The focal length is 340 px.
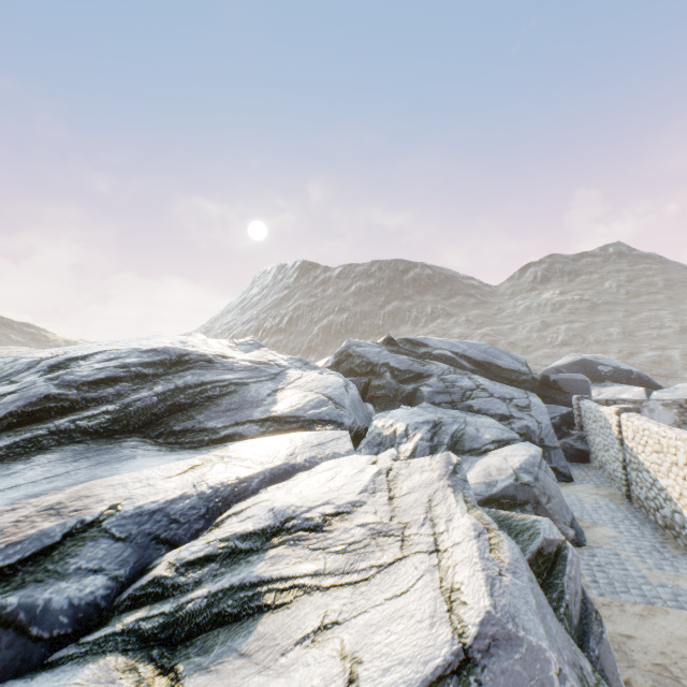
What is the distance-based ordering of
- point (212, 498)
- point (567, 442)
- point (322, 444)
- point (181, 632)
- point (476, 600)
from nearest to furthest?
point (476, 600), point (181, 632), point (212, 498), point (322, 444), point (567, 442)

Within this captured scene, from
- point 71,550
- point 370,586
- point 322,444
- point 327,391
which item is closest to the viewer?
point 370,586

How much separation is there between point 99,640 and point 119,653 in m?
0.38

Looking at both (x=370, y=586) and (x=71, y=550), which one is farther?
(x=71, y=550)

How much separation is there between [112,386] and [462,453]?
10983mm

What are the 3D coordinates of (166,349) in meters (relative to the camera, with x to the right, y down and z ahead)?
(-6.38, 0.21, 12.41)

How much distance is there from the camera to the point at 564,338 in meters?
61.9

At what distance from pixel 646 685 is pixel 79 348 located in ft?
58.6

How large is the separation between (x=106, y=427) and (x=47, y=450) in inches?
51.7

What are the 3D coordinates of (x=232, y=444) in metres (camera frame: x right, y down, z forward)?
(-2.84, 2.59, 8.78)

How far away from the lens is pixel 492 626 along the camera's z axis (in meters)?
2.45

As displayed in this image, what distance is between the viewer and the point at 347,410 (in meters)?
10.9

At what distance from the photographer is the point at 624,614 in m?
6.53

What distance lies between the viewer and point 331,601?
3.15 m

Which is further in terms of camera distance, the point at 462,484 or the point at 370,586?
the point at 462,484

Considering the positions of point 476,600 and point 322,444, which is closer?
point 476,600

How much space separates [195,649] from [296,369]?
11562 mm

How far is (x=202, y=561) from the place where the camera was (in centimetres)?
418

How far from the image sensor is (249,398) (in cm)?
1156

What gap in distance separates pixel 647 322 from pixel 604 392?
196ft

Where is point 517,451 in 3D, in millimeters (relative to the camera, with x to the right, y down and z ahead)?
(5324, 3293, 10484)

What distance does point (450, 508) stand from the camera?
3.94 metres

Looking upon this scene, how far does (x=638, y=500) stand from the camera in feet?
36.8
